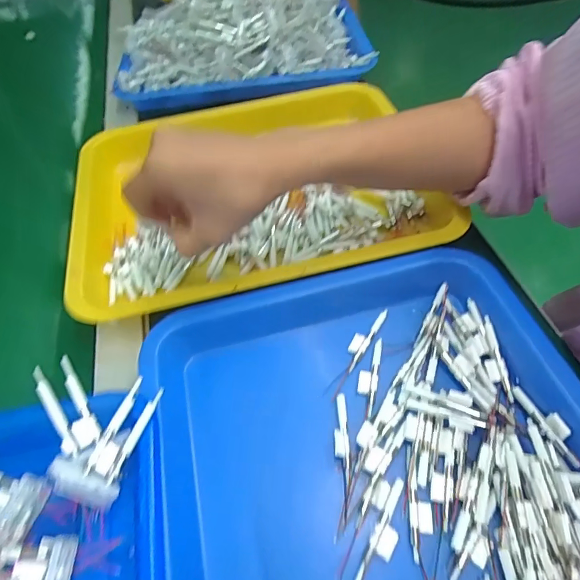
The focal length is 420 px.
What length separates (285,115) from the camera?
47.6 centimetres

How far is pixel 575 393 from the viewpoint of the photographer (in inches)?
10.15

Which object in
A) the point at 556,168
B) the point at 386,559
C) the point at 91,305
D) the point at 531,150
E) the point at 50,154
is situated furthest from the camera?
the point at 50,154

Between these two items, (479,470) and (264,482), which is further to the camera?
(264,482)

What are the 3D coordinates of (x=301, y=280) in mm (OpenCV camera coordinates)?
(9, -7, 318)

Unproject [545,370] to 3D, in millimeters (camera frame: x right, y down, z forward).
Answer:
(165, 52, 272)

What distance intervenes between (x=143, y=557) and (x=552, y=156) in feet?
1.082

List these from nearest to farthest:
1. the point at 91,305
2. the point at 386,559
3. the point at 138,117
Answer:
the point at 386,559 → the point at 91,305 → the point at 138,117

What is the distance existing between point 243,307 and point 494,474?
0.191 metres

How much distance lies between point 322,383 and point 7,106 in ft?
3.439

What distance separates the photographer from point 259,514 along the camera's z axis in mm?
274

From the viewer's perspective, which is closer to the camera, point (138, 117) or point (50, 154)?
point (138, 117)

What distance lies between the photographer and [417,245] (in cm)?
33.4

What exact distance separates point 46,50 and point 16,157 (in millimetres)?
254

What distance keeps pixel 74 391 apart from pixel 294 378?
0.488ft

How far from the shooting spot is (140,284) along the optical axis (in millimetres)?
342

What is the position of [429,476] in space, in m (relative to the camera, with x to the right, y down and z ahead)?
(0.083, 0.111, 0.250)

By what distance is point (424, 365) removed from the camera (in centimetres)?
29.5

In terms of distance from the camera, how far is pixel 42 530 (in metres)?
0.227

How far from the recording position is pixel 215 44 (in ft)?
1.663

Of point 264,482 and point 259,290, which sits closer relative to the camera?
point 264,482

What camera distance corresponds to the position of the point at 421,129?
0.964ft

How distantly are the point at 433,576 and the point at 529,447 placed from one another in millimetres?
92
